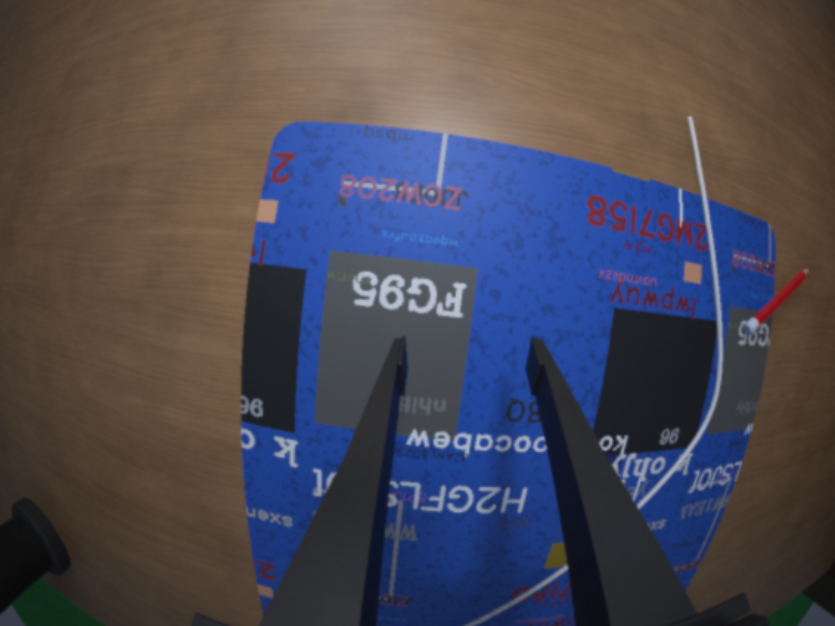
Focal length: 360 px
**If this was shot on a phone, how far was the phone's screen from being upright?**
86 degrees

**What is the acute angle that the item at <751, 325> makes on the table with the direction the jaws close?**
25 degrees

